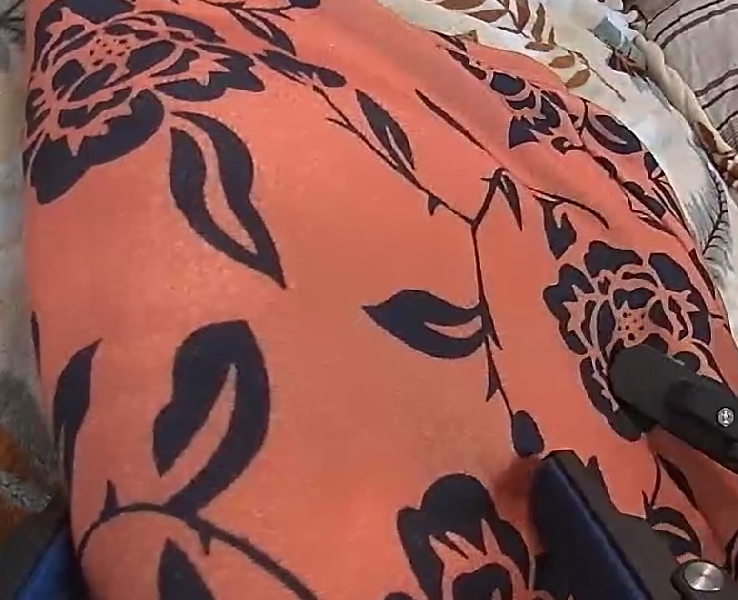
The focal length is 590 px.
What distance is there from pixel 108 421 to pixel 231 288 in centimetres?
2.9

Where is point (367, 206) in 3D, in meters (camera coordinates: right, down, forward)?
(0.000, -0.018, 0.115)

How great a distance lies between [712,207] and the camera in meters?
0.398

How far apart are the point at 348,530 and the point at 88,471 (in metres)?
0.040

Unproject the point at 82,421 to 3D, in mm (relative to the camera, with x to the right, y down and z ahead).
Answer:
(-44, 19, 82)

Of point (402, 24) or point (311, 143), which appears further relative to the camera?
point (402, 24)

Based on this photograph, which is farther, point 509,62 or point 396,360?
point 509,62

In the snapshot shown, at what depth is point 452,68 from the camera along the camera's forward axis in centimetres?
18.4

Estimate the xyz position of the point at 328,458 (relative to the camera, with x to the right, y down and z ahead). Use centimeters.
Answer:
(-0.6, 2.4, 8.5)

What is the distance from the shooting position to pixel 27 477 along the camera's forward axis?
108 millimetres

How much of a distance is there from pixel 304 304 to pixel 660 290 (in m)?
0.129

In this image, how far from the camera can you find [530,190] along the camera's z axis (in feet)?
0.545

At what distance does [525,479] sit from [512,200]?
7.9cm

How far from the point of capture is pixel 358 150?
122mm

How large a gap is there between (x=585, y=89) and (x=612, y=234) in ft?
0.677

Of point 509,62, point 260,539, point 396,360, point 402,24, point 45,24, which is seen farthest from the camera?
point 509,62

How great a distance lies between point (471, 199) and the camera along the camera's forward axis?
0.143 meters

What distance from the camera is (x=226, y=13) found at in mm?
140

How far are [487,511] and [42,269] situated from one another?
93 millimetres

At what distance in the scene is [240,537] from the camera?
0.243 ft

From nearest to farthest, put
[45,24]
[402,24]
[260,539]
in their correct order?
1. [260,539]
2. [45,24]
3. [402,24]

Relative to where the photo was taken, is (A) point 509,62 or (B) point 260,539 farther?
(A) point 509,62

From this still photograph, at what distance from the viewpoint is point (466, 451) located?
4.01 inches
